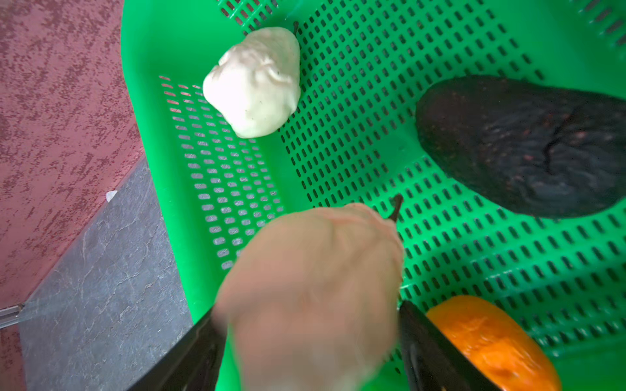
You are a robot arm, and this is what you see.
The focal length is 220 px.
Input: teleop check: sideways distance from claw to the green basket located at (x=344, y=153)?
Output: Right by 31 millimeters.
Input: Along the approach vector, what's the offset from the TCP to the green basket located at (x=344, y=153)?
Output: 110 millimeters.
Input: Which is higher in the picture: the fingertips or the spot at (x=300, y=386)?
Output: The fingertips.
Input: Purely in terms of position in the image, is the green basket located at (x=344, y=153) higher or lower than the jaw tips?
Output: Higher.
